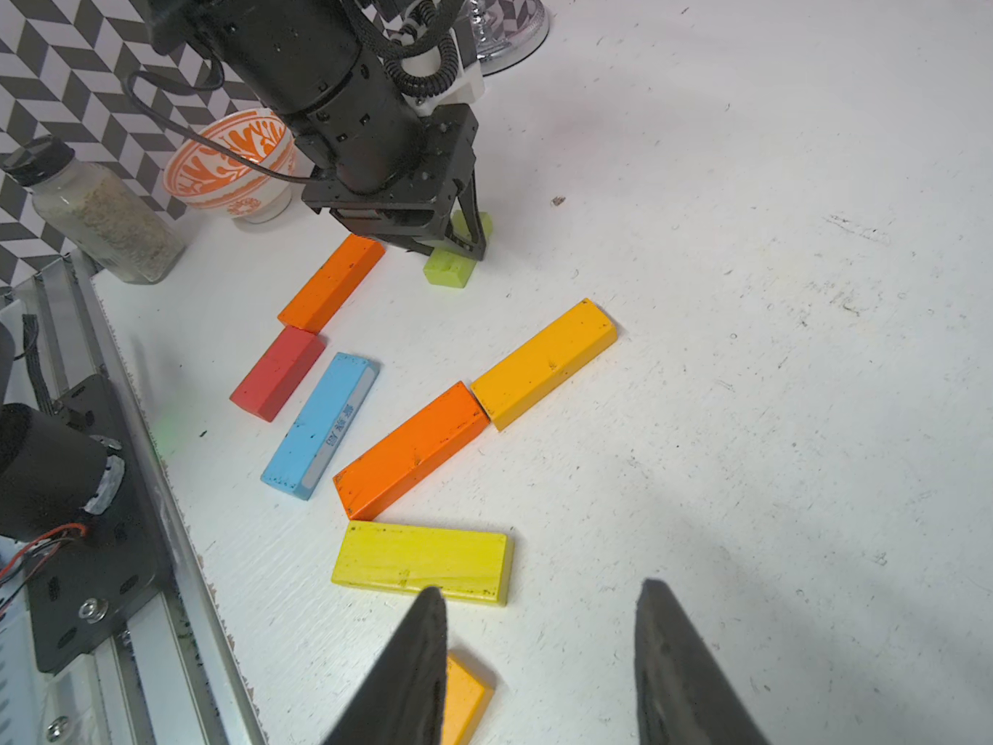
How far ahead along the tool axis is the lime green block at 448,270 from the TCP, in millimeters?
255 mm.

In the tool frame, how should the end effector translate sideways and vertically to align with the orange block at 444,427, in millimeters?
Left 35 mm and down 83 mm.

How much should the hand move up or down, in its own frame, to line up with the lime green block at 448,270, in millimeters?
Down 32 mm.

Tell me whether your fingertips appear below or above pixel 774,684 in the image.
Above.

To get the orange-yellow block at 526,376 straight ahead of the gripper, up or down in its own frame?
Down.

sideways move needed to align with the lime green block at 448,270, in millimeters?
Left 40 mm.

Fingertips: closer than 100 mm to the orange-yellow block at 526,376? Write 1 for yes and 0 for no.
0

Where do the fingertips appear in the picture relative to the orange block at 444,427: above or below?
Below.

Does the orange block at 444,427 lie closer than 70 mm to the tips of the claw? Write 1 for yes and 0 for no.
0

